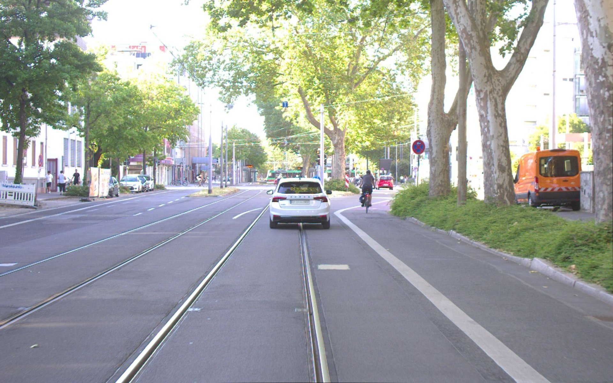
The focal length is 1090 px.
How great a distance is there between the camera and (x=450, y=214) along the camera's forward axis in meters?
31.2

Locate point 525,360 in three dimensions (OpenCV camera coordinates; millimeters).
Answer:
(1834, 1426, 9071)

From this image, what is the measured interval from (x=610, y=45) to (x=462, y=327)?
771cm

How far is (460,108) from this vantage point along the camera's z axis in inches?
1505

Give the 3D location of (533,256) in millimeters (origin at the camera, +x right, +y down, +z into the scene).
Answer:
(3943, 1171, 18833)

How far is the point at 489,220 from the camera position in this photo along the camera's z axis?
82.7 feet

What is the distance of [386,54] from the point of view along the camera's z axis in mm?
79630

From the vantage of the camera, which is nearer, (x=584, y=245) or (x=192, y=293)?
(x=192, y=293)

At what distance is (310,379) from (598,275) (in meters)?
8.17

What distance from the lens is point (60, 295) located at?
1337 cm

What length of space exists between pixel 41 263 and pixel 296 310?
7.11 m

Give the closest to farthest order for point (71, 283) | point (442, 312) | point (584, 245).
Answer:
point (442, 312), point (71, 283), point (584, 245)

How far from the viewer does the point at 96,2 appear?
52487 millimetres

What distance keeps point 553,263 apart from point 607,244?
3.52ft

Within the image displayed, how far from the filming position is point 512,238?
2156cm

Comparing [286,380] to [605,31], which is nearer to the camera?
[286,380]

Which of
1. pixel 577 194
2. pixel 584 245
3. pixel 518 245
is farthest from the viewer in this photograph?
pixel 577 194

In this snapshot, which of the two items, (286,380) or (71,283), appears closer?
(286,380)

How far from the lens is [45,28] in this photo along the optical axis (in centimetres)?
5080

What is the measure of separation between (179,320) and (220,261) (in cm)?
735

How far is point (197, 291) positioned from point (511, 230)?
389 inches

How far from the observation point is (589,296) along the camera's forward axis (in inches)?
558

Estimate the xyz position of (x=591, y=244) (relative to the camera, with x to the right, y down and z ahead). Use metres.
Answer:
(4.31, 0.85, 16.46)
